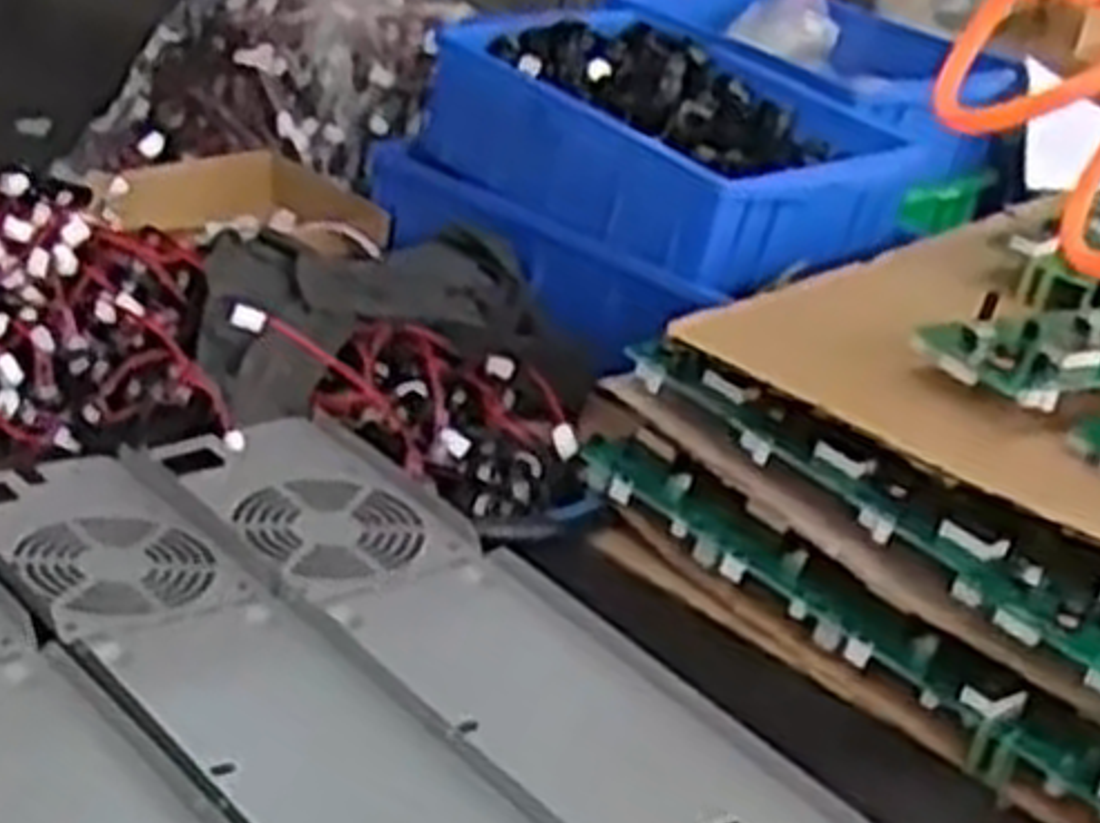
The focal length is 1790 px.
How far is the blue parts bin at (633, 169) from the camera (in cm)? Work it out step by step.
Edge pixels: (437, 45), (894, 241)
Physical span ≈ 28.7 cm
Span in the image = sqrt((894 - 437)^2 + (241 - 45)^2) = 497 px
Distance from the camera = focal length * physical span / span in the image = 1790 * 28.7 / 497 = 103.4 cm
